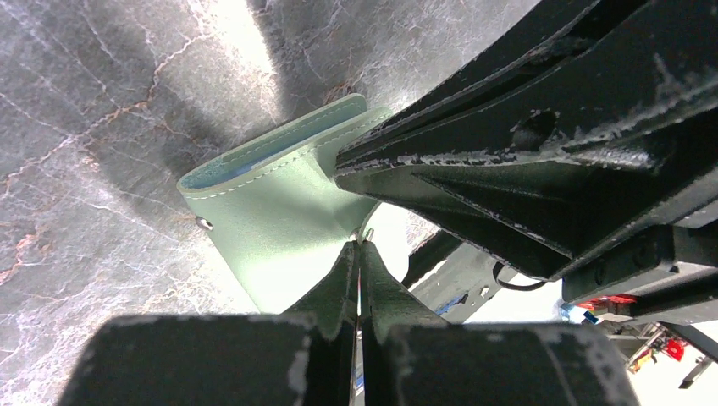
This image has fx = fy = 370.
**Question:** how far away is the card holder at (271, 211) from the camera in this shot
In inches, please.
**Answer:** 5.2 in

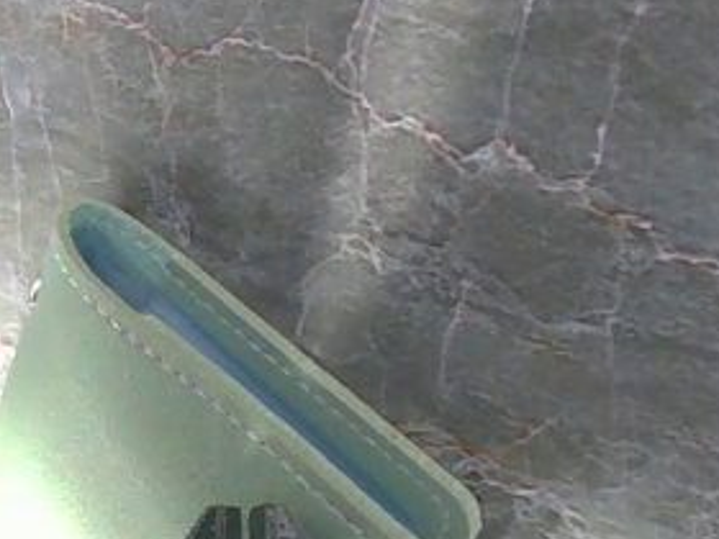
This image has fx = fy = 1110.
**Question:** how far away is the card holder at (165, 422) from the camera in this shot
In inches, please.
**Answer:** 6.1 in

